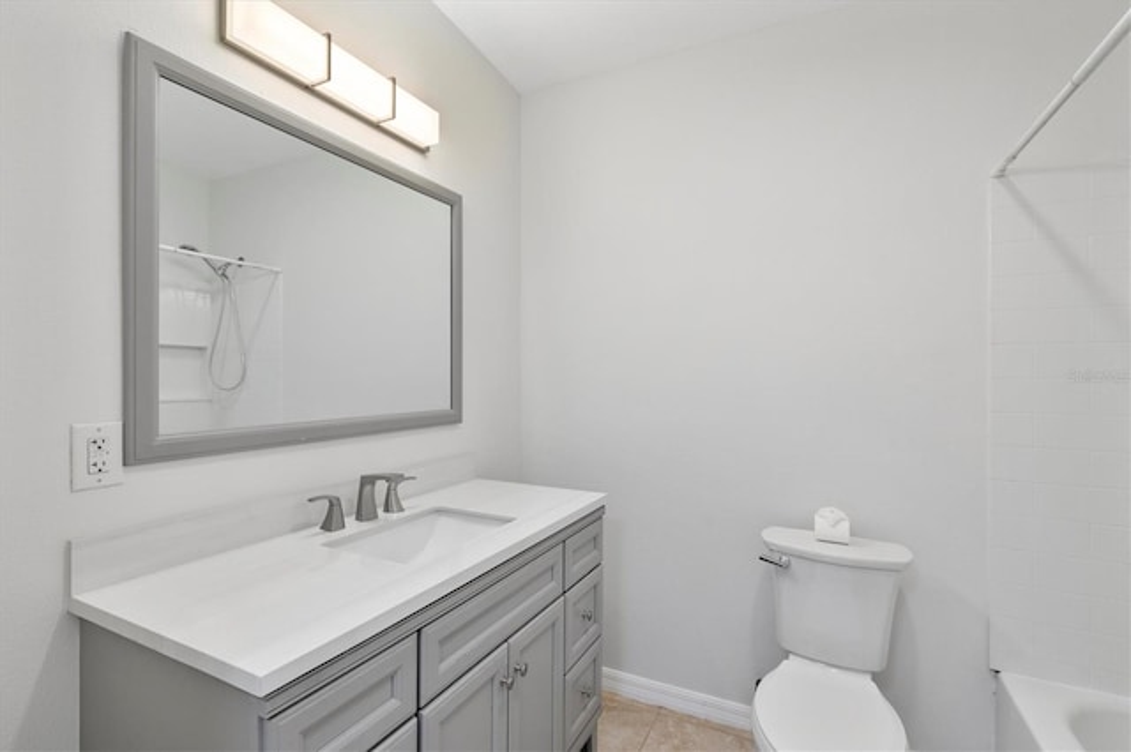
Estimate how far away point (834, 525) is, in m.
1.665
